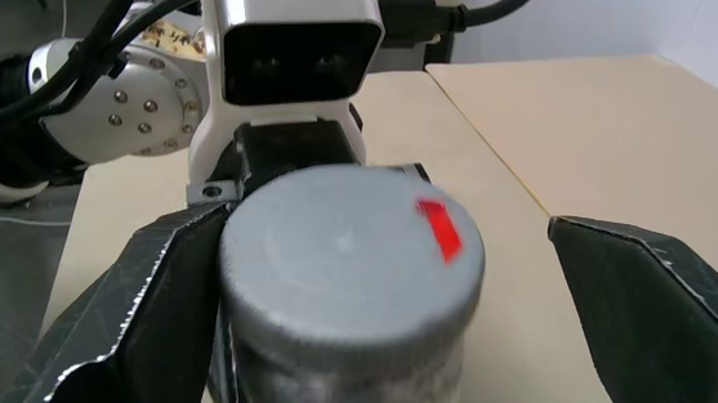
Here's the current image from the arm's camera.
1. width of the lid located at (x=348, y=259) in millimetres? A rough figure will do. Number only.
44
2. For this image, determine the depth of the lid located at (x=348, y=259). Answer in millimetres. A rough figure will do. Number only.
85
